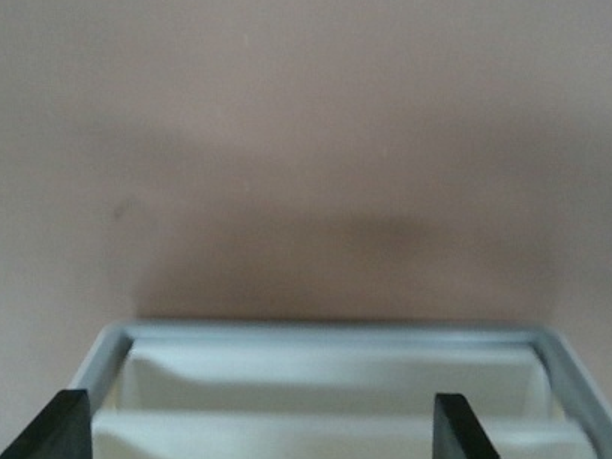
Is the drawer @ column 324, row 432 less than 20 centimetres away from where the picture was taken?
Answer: no
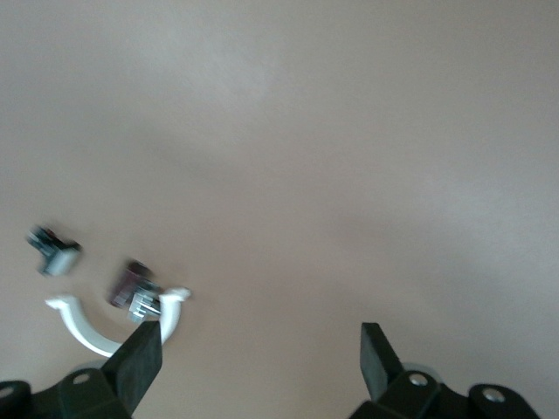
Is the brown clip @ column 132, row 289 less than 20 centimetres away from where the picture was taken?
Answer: no
